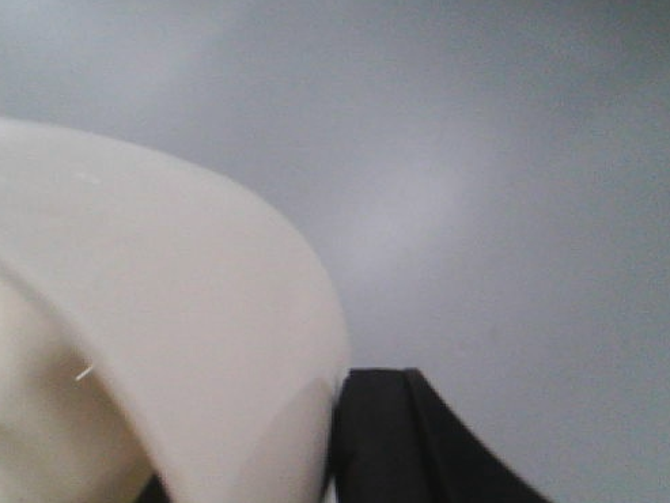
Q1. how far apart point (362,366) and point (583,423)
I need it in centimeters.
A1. 35.0 centimetres.

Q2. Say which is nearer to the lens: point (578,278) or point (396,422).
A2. Point (396,422).

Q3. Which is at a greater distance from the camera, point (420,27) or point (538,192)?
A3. Point (420,27).

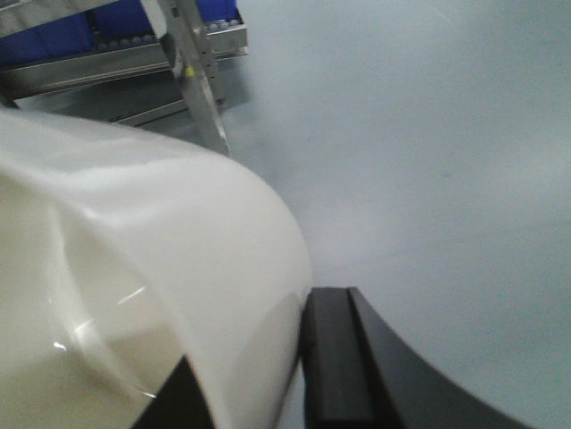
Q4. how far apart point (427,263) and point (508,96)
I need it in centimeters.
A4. 68.3 centimetres.

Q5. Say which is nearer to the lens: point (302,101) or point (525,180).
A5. Point (525,180).

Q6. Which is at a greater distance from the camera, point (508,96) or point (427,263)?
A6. Point (508,96).

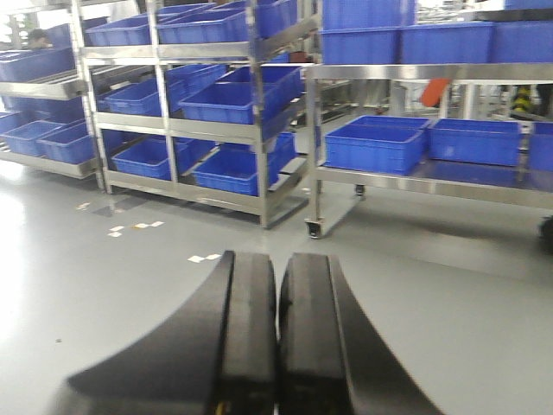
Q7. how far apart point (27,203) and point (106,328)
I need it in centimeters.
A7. 159.1 centimetres.

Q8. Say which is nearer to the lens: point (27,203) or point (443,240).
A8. Point (443,240).

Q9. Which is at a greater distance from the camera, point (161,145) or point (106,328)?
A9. Point (161,145).

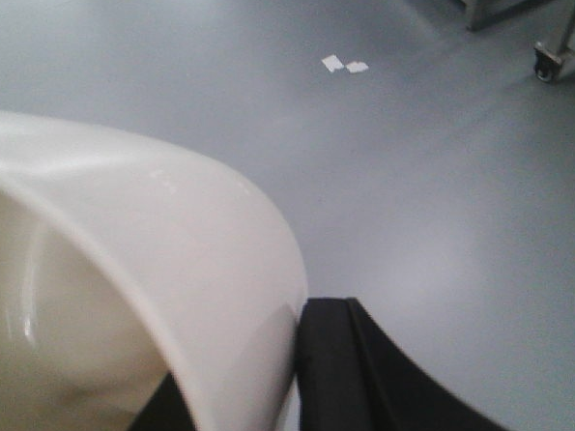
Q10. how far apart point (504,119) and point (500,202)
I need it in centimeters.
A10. 28.7 centimetres.

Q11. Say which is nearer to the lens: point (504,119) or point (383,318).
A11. Point (383,318).

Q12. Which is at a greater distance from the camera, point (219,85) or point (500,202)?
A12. Point (219,85).

